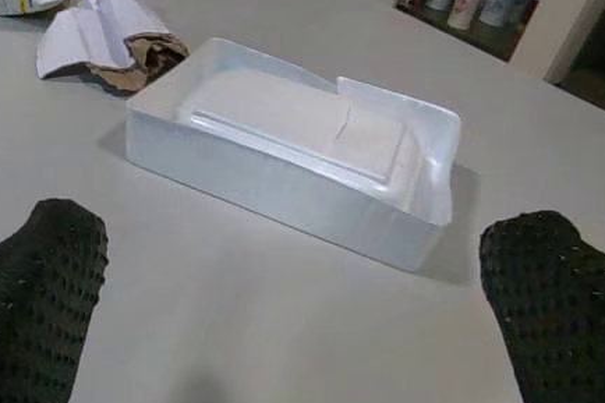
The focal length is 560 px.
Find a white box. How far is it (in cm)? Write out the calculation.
Location: (374, 207)
Edges: (151, 85), (451, 200)
Span in the image = sqrt((451 - 151)^2 + (200 - 85)^2) = 321 px
Physical span ≈ 15.1 cm
Depth = focal length * physical span / span in the image = 560 * 15.1 / 321 = 26.3 cm
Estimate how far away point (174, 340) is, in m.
0.194
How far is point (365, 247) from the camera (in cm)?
25.1
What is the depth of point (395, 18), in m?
0.570
